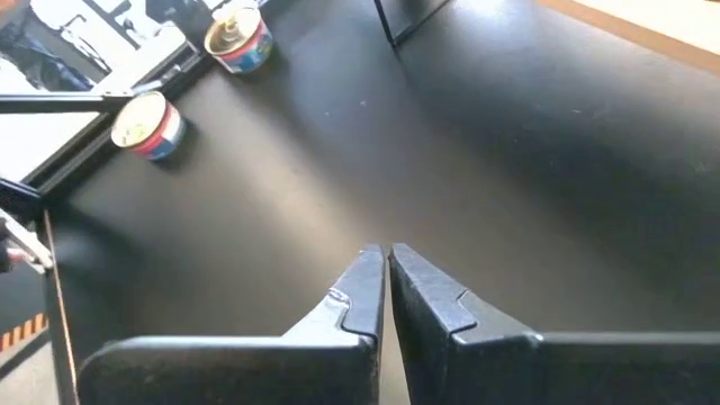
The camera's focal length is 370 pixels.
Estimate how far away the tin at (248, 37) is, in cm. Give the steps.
Physical size ≈ 8.1 cm
Edge pixels: (215, 58), (266, 26)
Size in the image = √((266 - 215)² + (58 - 26)²) = 60 px
Distance from the camera = focal length · physical size / size in the image = 370 · 8.1 / 60 = 50.0 cm
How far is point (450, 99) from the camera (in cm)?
37.2
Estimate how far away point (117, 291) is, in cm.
42.0
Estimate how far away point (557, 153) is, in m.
0.310
